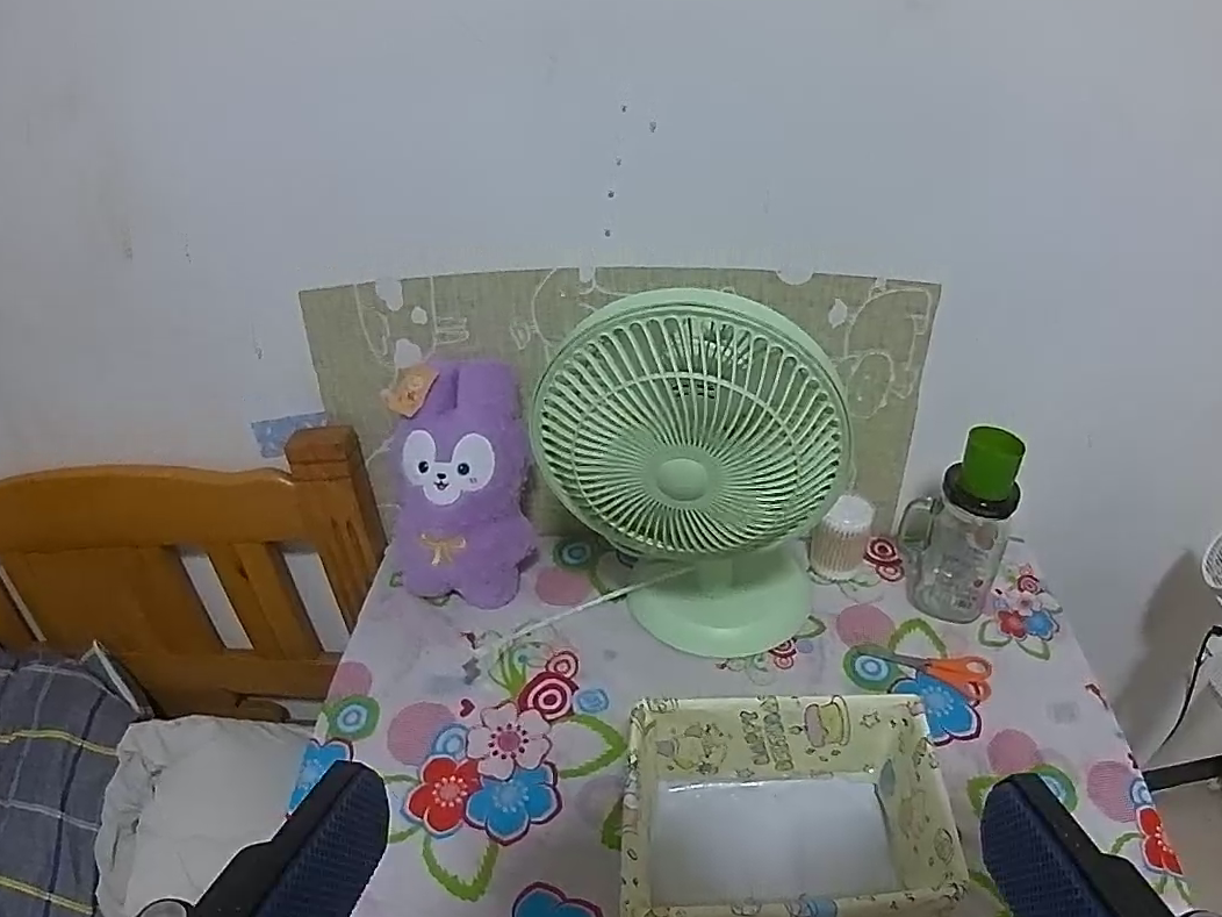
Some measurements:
Which is nearer to us in this shot, the purple plush or the green desk fan?
green desk fan

From end to end, how long is the purple plush (cm)? Leave out the unit.
21.8

